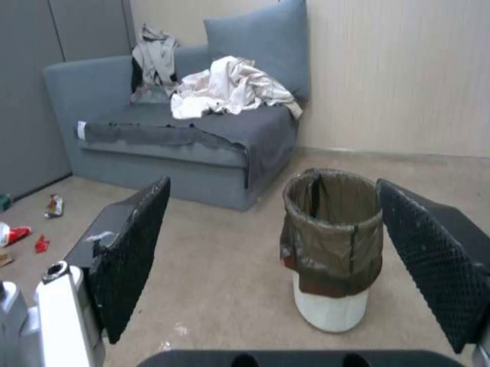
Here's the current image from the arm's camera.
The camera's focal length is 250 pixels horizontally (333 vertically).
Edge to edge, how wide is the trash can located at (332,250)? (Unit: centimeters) 23.6 cm.
